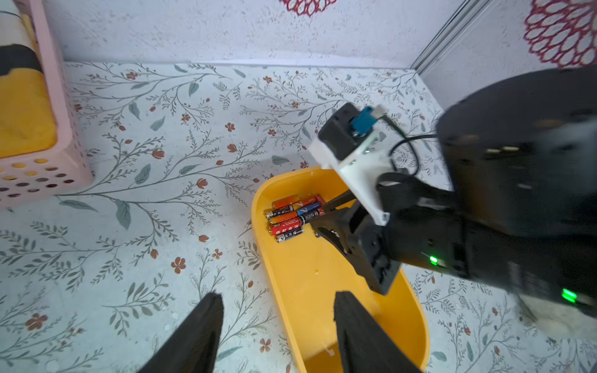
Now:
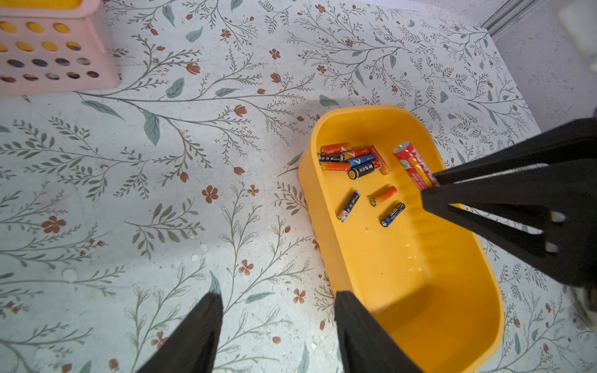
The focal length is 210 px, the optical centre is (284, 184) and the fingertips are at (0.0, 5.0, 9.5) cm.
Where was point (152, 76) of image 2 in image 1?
[122, 168]
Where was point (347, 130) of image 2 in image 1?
[293, 187]
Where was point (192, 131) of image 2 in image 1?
[159, 210]
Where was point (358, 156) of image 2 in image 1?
[305, 205]
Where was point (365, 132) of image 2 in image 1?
[310, 185]
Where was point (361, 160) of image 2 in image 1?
[308, 209]
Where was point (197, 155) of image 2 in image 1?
[165, 231]
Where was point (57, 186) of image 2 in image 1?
[39, 284]
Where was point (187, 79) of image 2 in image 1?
[153, 164]
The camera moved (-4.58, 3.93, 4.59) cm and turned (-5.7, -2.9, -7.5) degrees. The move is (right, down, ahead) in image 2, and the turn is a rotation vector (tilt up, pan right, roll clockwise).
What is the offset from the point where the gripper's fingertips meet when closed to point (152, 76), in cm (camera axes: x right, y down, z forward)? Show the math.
In image 1: (122, 168)
Lens distortion: small, but non-square pixels can throw off triangulation
Depth by eye ≈ 23.6 cm
Right of the camera ≈ -14.8 cm
Down from the camera ≈ -11.4 cm
From the fingertips = (right, down, depth) - fingertips = (-14.8, -11.4, 23.6) - (0.0, 5.0, 9.5) = (-14.8, -16.4, 14.1) cm
If I closed now, would that point be between the fingertips? no
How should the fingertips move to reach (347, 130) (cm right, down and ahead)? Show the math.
In image 1: (293, 187)
Lens distortion: small
Without the rotation = (293, 187) rotated by (5.7, 2.9, 7.5) degrees = (305, 168)
Parallax in x = 305 - 347 = -42 px
Pixels from centre = 305 - 284 = 21 px
Depth = (focal length · move right - pixels from centre · move ahead) / parallax = (210 · (-4.58) - 21 · 4.59) / (-42) = (-961.8 - 96.39) / (-42) = -1058.19 / (-42) = 25.2 cm
Right of the camera ≈ 7.6 cm
Down from the camera ≈ -6.1 cm
From the fingertips = (right, down, depth) - fingertips = (7.6, -6.1, 25.2) - (0.0, 5.0, 9.5) = (7.6, -11.1, 15.7) cm
If I closed now, would that point be between the fingertips? no
